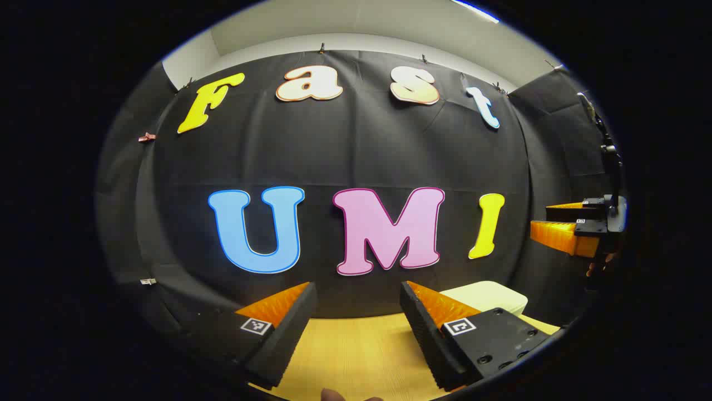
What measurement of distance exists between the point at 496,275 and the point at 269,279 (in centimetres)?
66.4

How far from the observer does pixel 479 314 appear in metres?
0.059

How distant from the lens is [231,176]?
0.365 metres

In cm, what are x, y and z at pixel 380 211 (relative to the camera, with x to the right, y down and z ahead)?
(5.3, 2.1, 38.0)

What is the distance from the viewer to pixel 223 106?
1.272 ft

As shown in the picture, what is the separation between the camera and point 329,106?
15.31 inches

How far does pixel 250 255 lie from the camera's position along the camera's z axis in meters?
0.366

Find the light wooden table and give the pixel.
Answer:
[356, 345]

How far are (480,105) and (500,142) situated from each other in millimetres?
165

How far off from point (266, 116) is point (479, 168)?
0.599 m

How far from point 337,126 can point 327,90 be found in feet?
0.490

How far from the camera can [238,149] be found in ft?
1.223

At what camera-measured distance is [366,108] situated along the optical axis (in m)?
0.389

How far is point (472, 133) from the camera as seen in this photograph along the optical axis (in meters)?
0.395

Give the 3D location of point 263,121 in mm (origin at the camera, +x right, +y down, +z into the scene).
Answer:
(-244, -246, 383)
